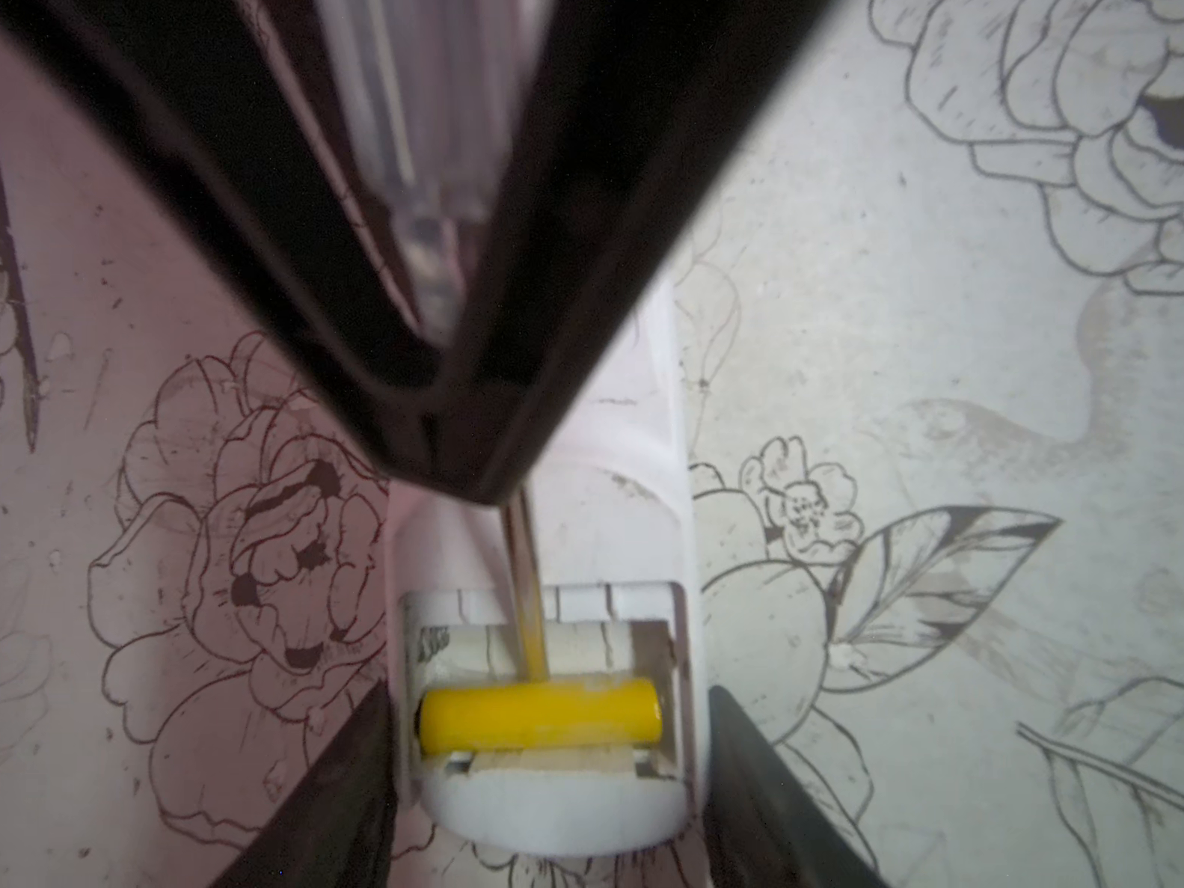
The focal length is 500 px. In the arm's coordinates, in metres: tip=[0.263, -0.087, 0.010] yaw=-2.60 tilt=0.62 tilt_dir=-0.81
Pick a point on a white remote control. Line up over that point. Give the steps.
White remote control: at (559, 814)
Where the gripper would land: (543, 720)
Error right in the picture ≈ 0.004 m
Error up in the picture ≈ -0.011 m
Picture right, in the arm's axes = (cos(yaw), sin(yaw)) = (cos(-2.60), sin(-2.60)) = (-0.857, -0.516)
Picture up, in the arm's axes = (-sin(yaw), cos(yaw)) = (0.516, -0.857)
Move = error right × picture right + error up × picture up = 0.004 × (-0.857, -0.516) + (-0.011) × (0.516, -0.857) = (-0.009, 0.007) m
Target = tip + move = (0.263, -0.087) + (-0.009, 0.007) = (0.254, -0.080) m
Length of the move = √((-0.009)² + 0.007²) = 0.011 m
Lined up before the move (within 0.02 m)? 0.011 < 0.02, so yes
